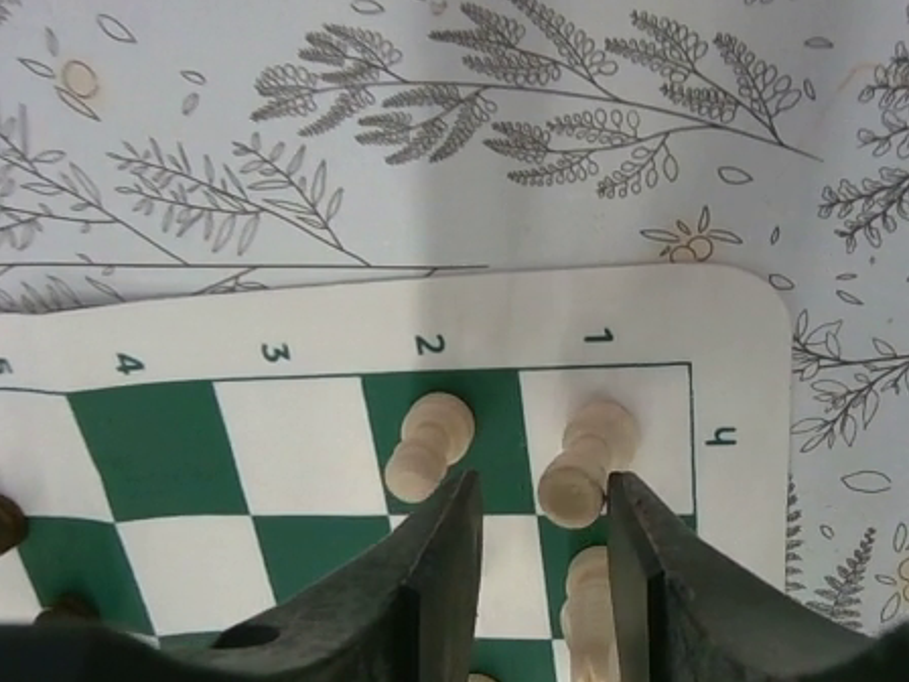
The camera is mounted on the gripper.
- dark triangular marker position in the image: can't see any dark triangular marker
